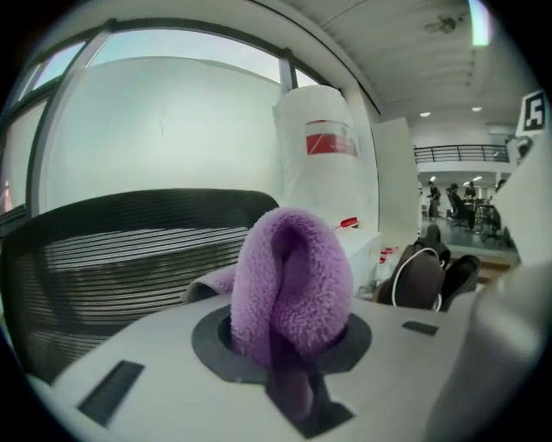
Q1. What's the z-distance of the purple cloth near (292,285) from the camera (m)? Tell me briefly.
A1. I'd estimate 0.076 metres.

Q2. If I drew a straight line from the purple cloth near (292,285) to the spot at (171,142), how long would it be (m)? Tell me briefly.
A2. approx 0.851 metres

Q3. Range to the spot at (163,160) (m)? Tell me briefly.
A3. Its depth is about 0.502 metres.

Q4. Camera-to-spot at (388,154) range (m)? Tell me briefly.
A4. About 1.060 metres from the camera.

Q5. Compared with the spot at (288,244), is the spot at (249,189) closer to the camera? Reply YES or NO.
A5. NO.

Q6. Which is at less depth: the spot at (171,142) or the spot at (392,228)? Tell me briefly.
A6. Pretty sure it's the spot at (171,142).

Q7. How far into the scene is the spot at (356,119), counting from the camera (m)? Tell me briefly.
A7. Close to 1.237 metres.

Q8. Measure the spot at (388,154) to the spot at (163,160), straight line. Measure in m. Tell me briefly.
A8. Close to 1.921 metres.

